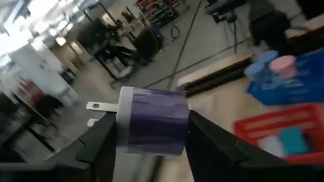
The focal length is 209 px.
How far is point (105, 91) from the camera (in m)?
4.86
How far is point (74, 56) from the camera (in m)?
5.00
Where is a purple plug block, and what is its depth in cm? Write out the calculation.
Location: (154, 121)
Endpoints: (133, 152), (140, 89)
Apparent size = √((140 - 133)² + (152 - 89)²) = 63 px
Real size ≈ 3.0 cm
Distance = focal length × real size / apparent size = 209 × 3.0 / 63 = 10.0 cm
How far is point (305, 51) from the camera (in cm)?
55.5
